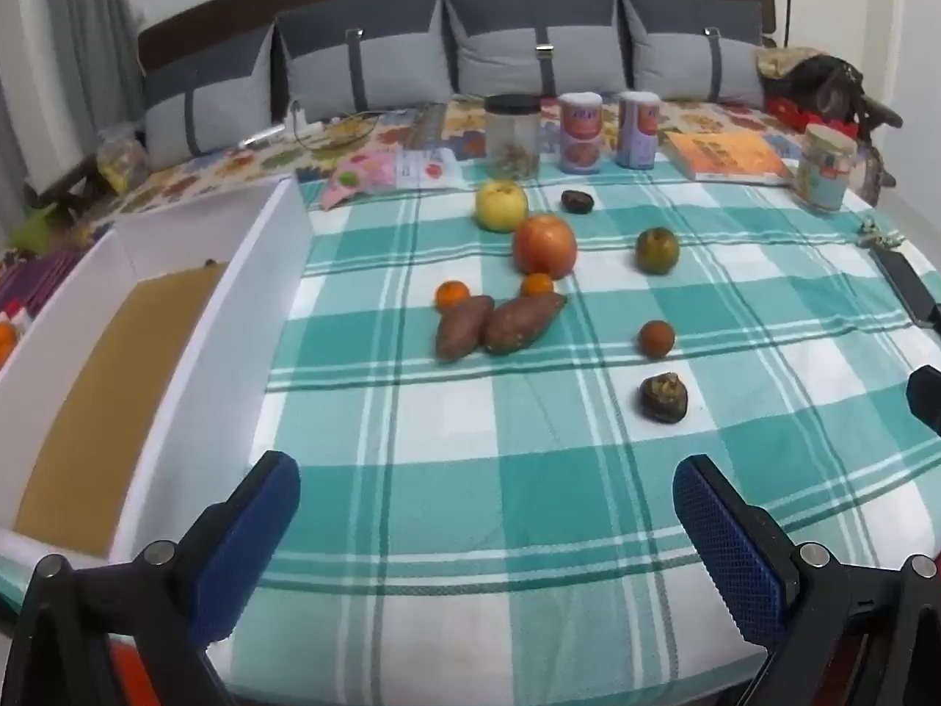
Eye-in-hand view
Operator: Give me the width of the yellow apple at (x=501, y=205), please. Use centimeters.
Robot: Just about 6.5 cm.
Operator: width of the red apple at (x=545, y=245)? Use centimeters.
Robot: Around 6.4 cm, I'd say.
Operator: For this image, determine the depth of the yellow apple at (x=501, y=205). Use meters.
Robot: Approximately 0.517 m.
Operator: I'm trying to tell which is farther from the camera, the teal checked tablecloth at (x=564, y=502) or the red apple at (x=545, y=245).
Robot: The red apple is deeper.
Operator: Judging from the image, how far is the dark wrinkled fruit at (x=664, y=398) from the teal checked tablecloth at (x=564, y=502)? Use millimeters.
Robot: Roughly 106 mm in a straight line.
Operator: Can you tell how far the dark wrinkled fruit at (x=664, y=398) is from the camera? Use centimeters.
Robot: That's 31.2 cm.
